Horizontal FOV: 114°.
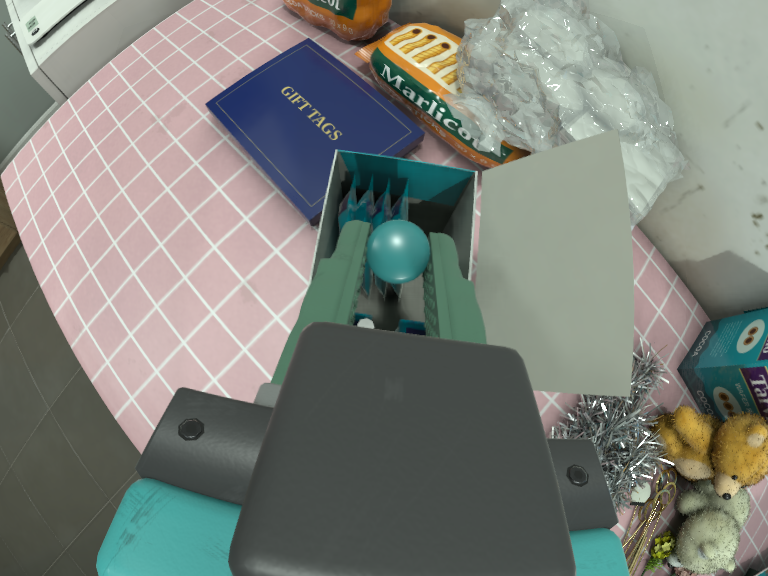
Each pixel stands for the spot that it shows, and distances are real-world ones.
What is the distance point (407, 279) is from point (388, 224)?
22mm

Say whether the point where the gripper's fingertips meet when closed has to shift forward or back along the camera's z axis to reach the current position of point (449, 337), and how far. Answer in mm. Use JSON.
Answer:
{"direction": "back", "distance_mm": 64}

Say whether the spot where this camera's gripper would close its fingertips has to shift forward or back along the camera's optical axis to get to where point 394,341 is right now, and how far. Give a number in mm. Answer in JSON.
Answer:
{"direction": "back", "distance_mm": 118}

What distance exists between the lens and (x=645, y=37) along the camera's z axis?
0.225 m

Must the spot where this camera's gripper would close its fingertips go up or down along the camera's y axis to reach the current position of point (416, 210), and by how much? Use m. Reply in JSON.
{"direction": "up", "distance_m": 0.042}

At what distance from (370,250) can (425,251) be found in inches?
0.83

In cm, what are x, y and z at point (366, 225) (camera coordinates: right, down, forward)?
(-0.7, -2.6, 15.9)

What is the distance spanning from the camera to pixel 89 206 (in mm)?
367

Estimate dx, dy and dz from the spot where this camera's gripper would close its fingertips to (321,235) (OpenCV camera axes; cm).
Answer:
(-4.2, -1.1, 5.3)

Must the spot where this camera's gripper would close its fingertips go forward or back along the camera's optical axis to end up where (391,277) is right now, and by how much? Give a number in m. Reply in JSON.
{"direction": "back", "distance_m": 0.021}

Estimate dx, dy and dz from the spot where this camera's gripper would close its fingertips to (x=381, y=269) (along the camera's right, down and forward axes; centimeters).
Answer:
(-0.7, 1.2, -2.1)

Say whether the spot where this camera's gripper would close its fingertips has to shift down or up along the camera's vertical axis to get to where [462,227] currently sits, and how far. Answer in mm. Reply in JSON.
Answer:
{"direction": "up", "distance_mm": 21}

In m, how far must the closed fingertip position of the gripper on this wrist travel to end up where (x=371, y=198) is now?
0.094

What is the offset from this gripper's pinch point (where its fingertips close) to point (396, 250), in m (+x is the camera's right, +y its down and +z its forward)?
(-0.001, 0.005, -0.022)

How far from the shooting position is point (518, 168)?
0.666 ft

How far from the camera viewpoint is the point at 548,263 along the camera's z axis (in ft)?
0.577

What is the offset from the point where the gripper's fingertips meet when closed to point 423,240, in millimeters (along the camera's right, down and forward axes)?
(9, 1, -21)

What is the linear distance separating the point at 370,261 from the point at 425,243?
22 mm

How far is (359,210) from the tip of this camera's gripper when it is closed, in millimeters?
91

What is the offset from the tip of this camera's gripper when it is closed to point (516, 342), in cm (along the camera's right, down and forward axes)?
(5.9, 4.6, 1.3)
